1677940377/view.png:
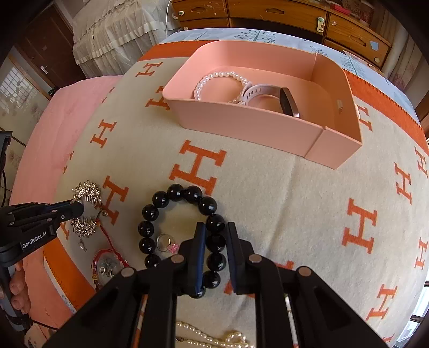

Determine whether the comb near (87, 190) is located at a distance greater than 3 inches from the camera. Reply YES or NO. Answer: YES
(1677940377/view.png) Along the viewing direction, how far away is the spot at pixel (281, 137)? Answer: It's 4.9 inches away.
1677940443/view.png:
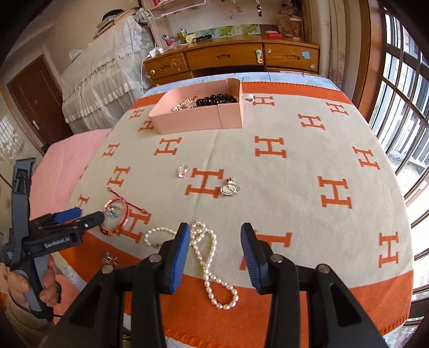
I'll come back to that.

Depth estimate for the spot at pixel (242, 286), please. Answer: About 5.4 inches from the camera.
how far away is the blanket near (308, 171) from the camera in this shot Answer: 7.6 inches or so.
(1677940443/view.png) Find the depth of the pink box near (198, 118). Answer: About 10.4 inches.
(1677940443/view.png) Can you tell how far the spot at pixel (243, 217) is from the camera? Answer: Depth: 7.1 inches.
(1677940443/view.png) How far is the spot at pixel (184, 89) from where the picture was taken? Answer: Somewhere near 13.2 inches.
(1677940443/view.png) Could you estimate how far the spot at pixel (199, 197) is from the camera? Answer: 8.1 inches or so.
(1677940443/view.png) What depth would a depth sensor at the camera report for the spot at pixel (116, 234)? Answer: About 7.8 inches.
